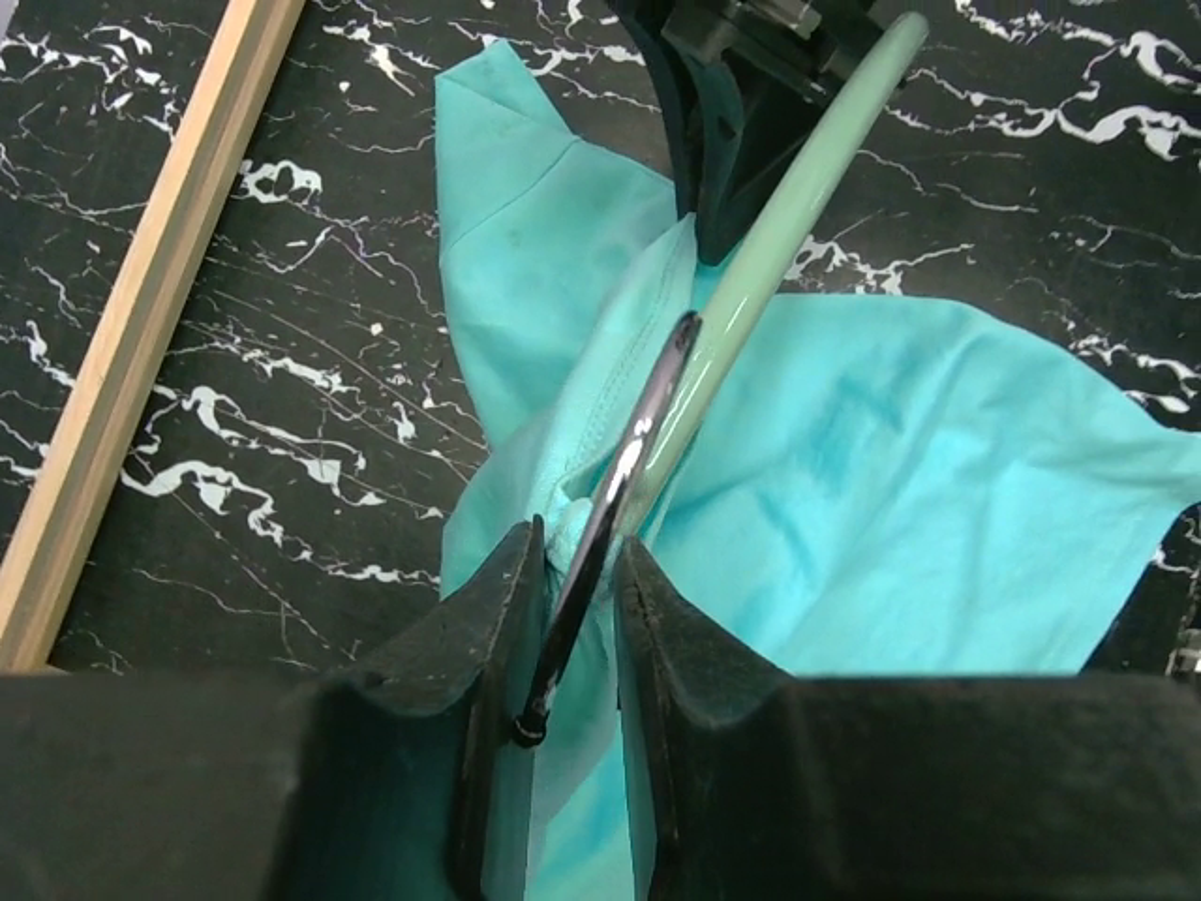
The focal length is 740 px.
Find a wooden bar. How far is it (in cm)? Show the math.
Pixel: (64, 507)
Edges: (101, 316), (168, 342)
Size in pixels = √((168 − 101)² + (342 − 316)²) = 72 px
Real size ≈ 3.5 cm
Depth = focal length × real size ÷ size in pixels = 740 × 3.5 ÷ 72 = 36.0 cm
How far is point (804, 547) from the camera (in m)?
0.36
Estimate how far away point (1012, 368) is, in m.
0.37
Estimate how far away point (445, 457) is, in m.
0.39
